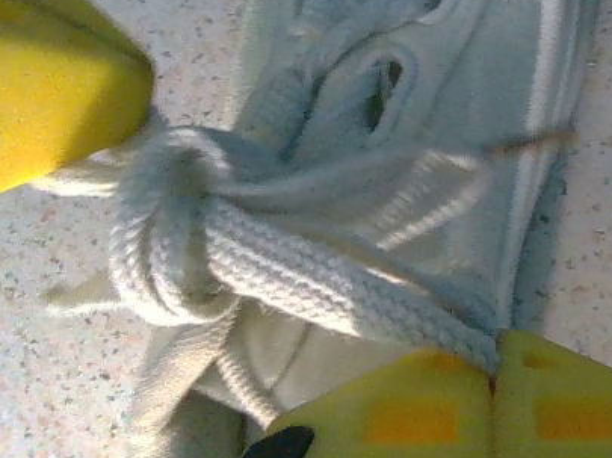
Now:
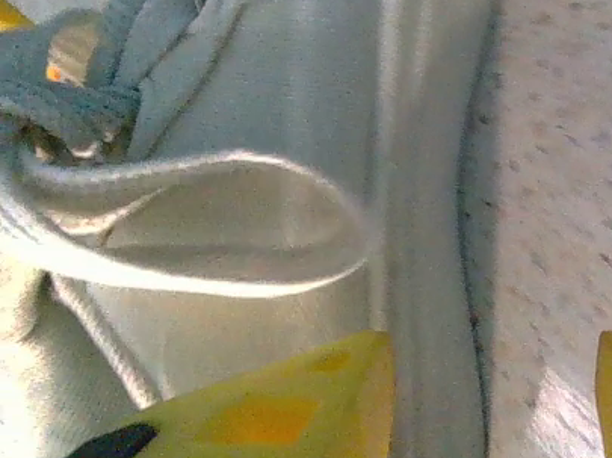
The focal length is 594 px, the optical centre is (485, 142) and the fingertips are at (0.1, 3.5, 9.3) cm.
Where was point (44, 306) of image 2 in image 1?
[184, 402]
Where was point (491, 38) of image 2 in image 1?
[563, 150]
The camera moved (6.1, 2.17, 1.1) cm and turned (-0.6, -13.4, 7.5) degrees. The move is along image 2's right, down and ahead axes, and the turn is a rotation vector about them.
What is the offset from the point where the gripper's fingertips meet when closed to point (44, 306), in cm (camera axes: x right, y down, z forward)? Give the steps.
Match in image 1: (184, 402)
Lens distortion: small
Corrected for the turn = (184, 402) rotated by (0.6, 13.4, -7.5) degrees = (375, 400)
Parallax in x = 375 - 44 = 331 px
Pixels from centre = 375 - 485 = -110 px
Depth = (focal length × move right - pixels from centre × move ahead) / parallax = (594 × 6.1 - (-110) × 1.1) / 331 = (3623.4 - (-121)) / 331 = 3744.4 / 331 = 11.3 cm
Right of the camera = (x - centre x) × depth / focal length = (44 - 485) × 11.3 / 594 = -8.4 cm
Down from the camera = (y - centre y) × depth / focal length = (306 - 142) × 11.3 / 594 = 3.1 cm
From the fingertips = (right, down, depth) - fingertips = (-8.4, 3.1, 11.3) - (0.1, 3.5, 9.3) = (-8.5, -0.4, 2.0) cm
If I closed now, would that point be between the fingertips? no
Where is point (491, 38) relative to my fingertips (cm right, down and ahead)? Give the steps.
Match in image 1: (563, 150)
Lens distortion: small
Corrected for the turn = (563, 150) rotated by (0.6, 13.4, -7.5) degrees = (711, 124)
Parallax in x = 711 - 491 = 220 px
Pixels from centre = 711 - 485 = 226 px
Depth = (focal length × move right - pixels from centre × move ahead) / parallax = (594 × 6.1 - 226 × 1.1) / 220 = (3623.4 - 248.6) / 220 = 3374.8 / 220 = 15.3 cm
Right of the camera = (x - centre x) × depth / focal length = (491 - 485) × 15.3 / 594 = 0.2 cm
Down from the camera = (y - centre y) × depth / focal length = (38 - 142) × 15.3 / 594 = -2.7 cm
From the fingertips = (right, down, depth) - fingertips = (0.2, -2.7, 15.3) - (0.1, 3.5, 9.3) = (0.1, -6.2, 6.0) cm
If I closed now, would that point be between the fingertips? no
